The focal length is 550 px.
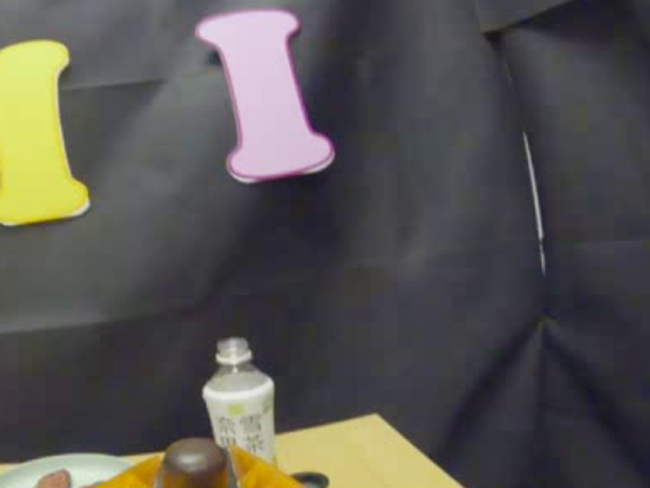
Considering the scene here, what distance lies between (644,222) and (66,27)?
0.917m

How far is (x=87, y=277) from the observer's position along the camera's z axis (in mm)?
698

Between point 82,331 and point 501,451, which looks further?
point 501,451

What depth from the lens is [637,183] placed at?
69.7 cm

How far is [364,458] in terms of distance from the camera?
626mm

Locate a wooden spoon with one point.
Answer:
[195,470]

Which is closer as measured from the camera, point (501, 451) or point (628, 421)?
point (628, 421)

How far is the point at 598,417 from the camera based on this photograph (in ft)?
2.573

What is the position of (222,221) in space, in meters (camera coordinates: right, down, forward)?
(-0.143, -0.037, 0.758)

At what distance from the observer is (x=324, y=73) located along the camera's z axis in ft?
2.666

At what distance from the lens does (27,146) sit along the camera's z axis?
680mm

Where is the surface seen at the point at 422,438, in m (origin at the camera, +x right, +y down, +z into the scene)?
(0.174, 0.358, 0.837)

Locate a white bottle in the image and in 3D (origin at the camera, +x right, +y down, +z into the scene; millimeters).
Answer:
(241,402), at (-65, 151, 434)

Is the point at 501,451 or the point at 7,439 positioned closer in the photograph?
the point at 7,439

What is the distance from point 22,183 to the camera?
2.220 ft

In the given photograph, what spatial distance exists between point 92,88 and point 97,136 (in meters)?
0.085

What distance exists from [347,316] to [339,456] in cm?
25.0

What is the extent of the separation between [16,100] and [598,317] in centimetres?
96.7

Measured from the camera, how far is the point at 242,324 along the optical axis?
76.5cm
